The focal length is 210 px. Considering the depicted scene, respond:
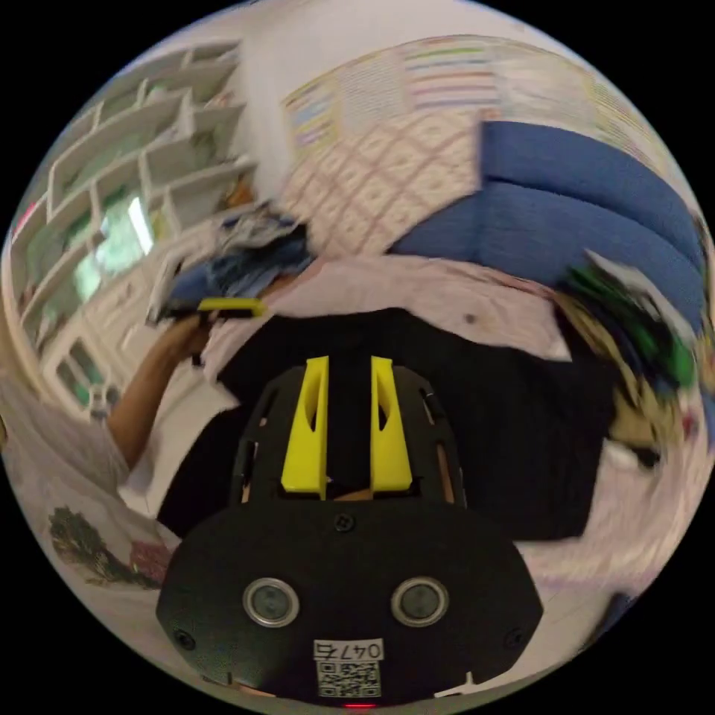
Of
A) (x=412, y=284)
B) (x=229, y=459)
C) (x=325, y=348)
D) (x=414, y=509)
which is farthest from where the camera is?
(x=412, y=284)

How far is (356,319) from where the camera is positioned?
48.0cm

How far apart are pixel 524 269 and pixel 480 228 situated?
0.21 m

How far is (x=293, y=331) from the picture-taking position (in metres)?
0.52

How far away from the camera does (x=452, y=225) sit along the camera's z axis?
0.59m

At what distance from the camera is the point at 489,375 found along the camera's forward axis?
0.31 metres

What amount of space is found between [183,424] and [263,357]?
135.3 cm

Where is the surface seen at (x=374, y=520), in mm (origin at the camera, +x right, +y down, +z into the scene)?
(4, 41, 46)

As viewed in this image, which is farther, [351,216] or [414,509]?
[351,216]

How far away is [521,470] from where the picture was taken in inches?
8.01

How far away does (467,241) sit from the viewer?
0.60 metres

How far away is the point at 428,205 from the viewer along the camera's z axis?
57.6cm

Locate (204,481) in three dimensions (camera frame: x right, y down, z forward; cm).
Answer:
(-29.7, 22.4, 29.4)

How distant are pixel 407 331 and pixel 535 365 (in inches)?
9.98

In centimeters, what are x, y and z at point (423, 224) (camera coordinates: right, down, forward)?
(22.1, -49.0, 62.5)

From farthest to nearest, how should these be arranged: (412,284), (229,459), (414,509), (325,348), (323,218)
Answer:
1. (323,218)
2. (412,284)
3. (325,348)
4. (229,459)
5. (414,509)

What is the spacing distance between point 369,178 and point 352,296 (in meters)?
0.51

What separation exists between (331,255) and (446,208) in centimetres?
55.6

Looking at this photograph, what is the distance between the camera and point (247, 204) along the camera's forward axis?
4.078 ft

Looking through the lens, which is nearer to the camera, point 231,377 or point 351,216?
point 231,377

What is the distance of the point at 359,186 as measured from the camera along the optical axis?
26.46 inches

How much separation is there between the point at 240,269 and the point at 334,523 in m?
0.99

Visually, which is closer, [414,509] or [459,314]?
[414,509]
